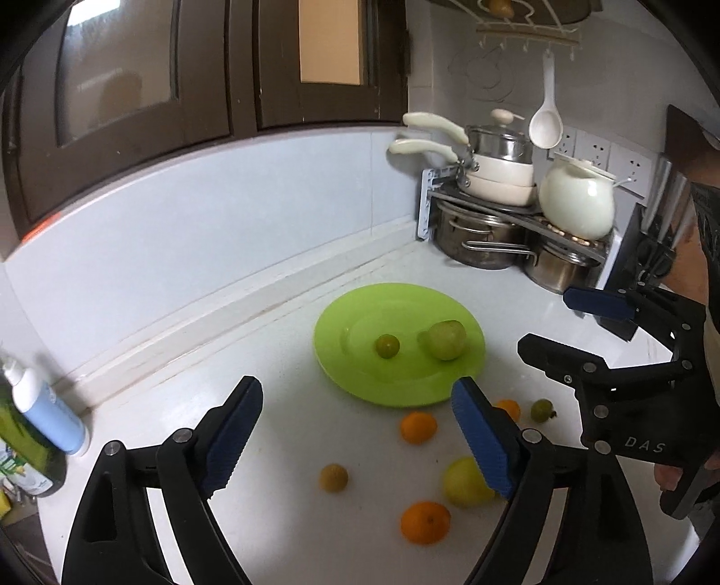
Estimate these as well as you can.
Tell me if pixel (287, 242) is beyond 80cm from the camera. No.
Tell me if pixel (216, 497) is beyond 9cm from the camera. Yes.
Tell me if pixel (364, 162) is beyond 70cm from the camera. No.
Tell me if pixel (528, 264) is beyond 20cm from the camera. Yes.
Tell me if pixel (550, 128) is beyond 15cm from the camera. Yes.
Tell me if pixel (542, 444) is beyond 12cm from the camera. No.
